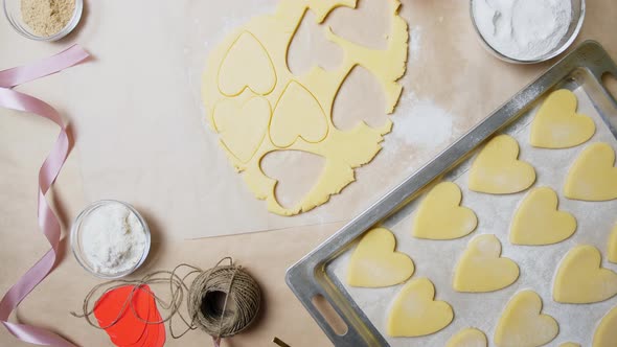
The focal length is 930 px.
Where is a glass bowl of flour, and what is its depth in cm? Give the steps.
Pixel: (110, 238)
Edge pixels: (76, 217), (143, 260)
Size in pixels = √((143 - 76)² + (260 - 217)²) = 80 px
Physical size ≈ 7.5 cm
Depth = focal length · physical size / size in pixels = 930 · 7.5 / 80 = 87.2 cm
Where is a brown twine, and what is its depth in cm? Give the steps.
Pixel: (196, 299)
Edge pixels: (72, 311), (260, 299)
Size in pixels = √((260 - 72)² + (311 - 299)²) = 188 px
Physical size ≈ 17.1 cm
Depth = focal length · physical size / size in pixels = 930 · 17.1 / 188 = 84.6 cm
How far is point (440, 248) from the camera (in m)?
0.845
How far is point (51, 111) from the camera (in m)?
0.885
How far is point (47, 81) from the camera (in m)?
0.895
